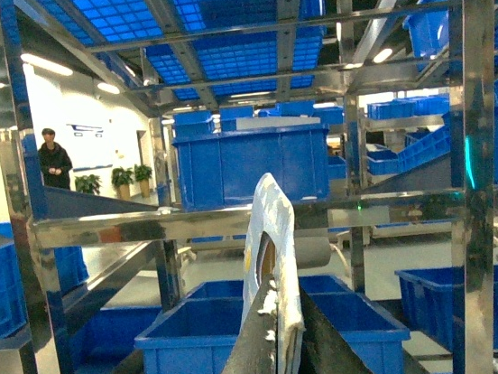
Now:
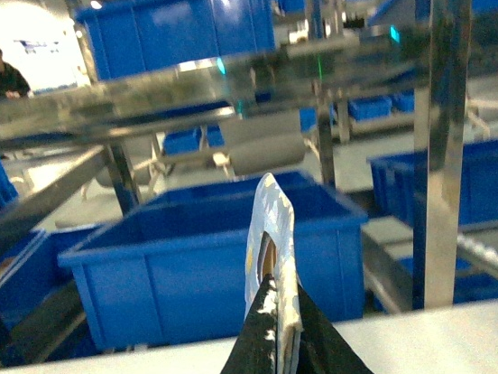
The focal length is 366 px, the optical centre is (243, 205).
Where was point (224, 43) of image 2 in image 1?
[288, 172]
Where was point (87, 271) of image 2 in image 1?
[158, 355]
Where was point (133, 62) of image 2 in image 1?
[211, 179]
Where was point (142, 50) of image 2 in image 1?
[221, 170]
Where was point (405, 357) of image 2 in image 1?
out of view
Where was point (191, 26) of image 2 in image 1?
[263, 156]
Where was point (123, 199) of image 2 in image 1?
[164, 284]
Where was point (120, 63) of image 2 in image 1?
[201, 179]
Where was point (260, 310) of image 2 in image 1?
on the gripper
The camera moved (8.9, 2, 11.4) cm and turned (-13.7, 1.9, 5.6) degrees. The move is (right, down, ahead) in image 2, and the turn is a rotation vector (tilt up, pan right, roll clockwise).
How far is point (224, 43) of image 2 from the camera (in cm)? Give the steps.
Match in image 1: (288, 172)
Lens distortion: small
With the camera's turn undone = (288, 172) rotated by (13.7, -1.9, -5.6) degrees = (270, 76)
Disparity in x = 270 - 224 = 46 px
Pixels from centre = 270 - 243 = 27 px
Depth = (focal length * move right - pixels from centre * move ahead) / disparity = (366 * 8.9 - 27 * 11.4) / 46 = (3257.4 - 307.8) / 46 = 2949.6 / 46 = 64.1 cm
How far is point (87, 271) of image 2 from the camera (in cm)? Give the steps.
Match in image 1: (158, 355)
Lens distortion: small
With the camera's turn undone = (158, 355) rotated by (13.7, -1.9, -5.6) degrees = (161, 269)
Disparity in x = 161 - 87 = 74 px
Pixels from centre = 161 - 243 = -82 px
Depth = (focal length * move right - pixels from centre * move ahead) / disparity = (366 * 8.9 - (-82) * 11.4) / 74 = (3257.4 - (-934.8)) / 74 = 4192.2 / 74 = 56.7 cm
